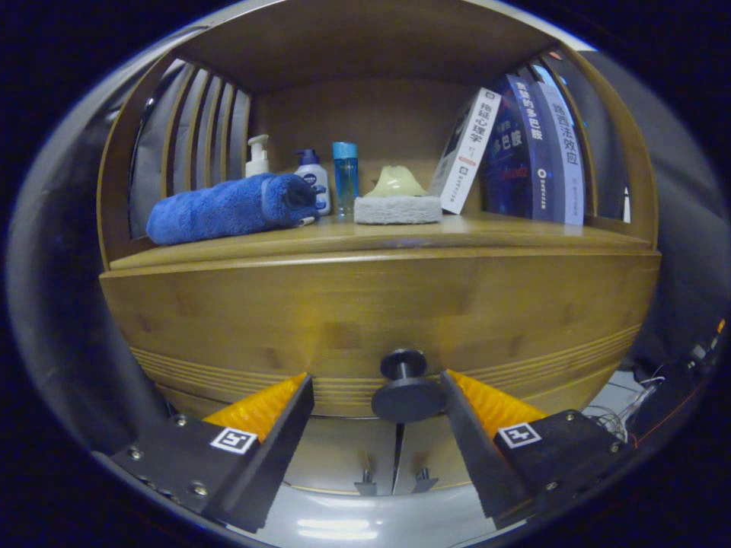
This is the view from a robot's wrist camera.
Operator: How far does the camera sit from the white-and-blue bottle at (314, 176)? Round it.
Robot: 38 cm.
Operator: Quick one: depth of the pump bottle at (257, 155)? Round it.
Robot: 36 cm.
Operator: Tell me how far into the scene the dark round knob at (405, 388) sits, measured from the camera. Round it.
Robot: 10 cm.
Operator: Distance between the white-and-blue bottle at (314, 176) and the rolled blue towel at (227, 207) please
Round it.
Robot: 24 cm.
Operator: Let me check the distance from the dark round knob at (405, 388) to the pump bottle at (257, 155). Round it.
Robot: 45 cm.
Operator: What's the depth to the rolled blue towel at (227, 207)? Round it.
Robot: 18 cm.
